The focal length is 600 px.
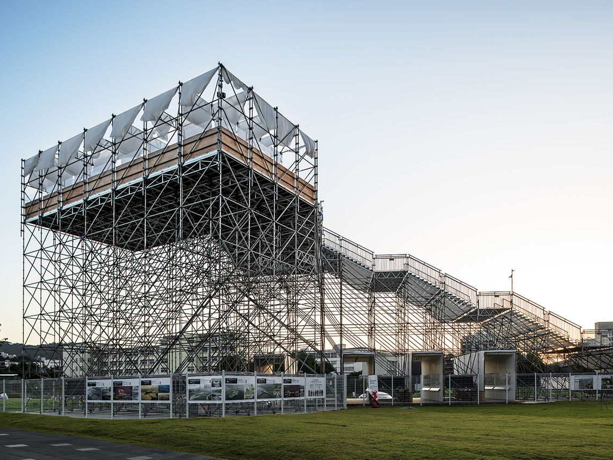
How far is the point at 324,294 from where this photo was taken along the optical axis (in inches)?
1262

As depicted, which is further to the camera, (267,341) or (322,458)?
(267,341)

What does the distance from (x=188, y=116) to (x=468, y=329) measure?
61.5ft

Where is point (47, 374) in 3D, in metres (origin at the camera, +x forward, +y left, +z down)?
(31.15, 13.29, 7.41)

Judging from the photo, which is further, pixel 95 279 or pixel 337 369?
pixel 337 369

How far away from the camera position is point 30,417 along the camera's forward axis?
21065 millimetres

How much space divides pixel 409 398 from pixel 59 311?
1762 cm

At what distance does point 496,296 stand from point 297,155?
1265cm

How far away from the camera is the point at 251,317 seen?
85.0 feet

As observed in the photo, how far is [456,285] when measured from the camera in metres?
31.8

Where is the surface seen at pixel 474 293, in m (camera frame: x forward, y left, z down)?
(31.67, -8.93, 3.35)

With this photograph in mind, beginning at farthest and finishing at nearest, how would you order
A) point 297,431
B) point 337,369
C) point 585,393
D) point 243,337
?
point 337,369 → point 585,393 → point 243,337 → point 297,431

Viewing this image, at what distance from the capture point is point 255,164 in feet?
83.7

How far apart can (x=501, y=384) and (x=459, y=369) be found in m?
4.80

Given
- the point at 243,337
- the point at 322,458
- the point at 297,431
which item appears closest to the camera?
the point at 322,458

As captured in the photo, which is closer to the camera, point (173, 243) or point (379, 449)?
point (379, 449)

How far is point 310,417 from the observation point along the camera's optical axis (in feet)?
63.5

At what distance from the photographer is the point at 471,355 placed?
32313mm

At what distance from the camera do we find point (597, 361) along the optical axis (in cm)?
3174

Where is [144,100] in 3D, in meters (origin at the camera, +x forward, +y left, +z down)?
(25.98, 6.94, -5.56)

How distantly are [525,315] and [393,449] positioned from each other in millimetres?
21645

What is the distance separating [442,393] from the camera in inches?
1135

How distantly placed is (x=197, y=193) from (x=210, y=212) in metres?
4.36
